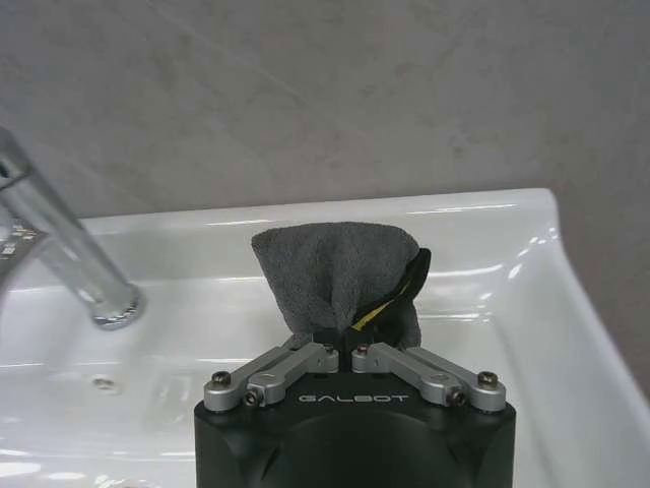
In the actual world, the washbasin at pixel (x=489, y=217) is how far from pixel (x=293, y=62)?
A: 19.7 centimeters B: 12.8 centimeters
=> A
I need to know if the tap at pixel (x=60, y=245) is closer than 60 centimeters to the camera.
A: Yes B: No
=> A
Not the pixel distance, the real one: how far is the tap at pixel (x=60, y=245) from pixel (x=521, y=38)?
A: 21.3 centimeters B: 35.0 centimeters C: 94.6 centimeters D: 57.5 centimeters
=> B
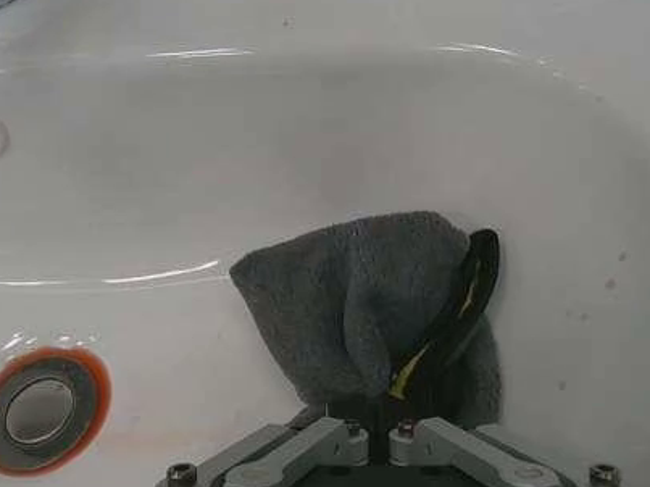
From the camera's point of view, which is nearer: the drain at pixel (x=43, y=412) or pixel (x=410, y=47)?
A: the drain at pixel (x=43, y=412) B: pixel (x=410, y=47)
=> B
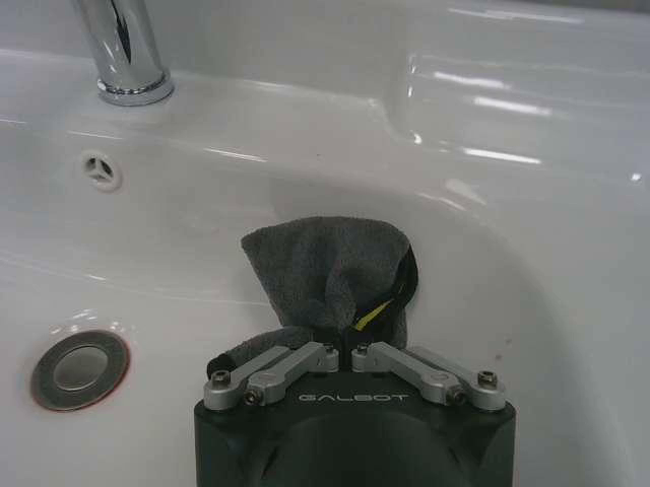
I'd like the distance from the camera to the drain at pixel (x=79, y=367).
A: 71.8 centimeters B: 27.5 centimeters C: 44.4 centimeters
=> B
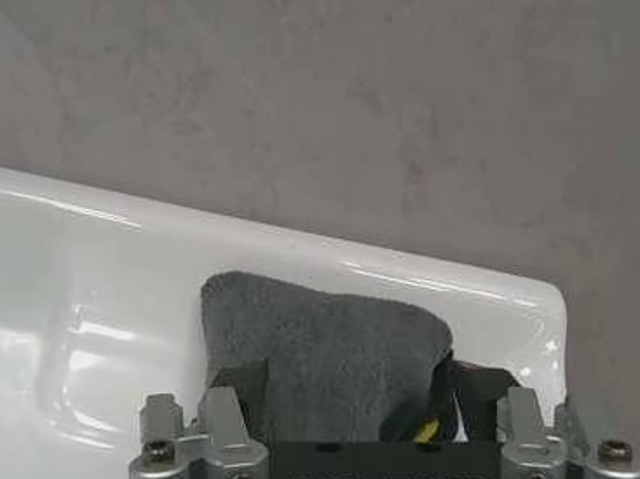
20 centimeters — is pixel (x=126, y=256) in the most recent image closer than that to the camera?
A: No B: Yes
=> A
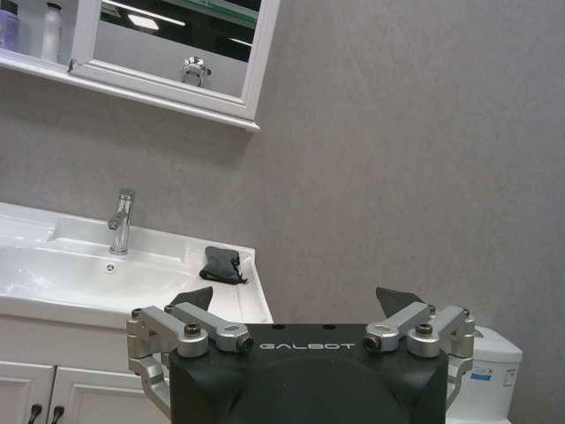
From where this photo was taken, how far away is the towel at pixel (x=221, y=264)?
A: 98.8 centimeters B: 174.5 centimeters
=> A
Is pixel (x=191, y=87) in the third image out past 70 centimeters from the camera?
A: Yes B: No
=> B
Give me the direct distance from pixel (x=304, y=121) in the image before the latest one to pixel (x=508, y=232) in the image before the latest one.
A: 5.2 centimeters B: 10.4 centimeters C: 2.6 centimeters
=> B
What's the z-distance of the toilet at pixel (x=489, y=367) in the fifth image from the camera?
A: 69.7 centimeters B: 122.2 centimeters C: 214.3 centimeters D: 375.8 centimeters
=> B
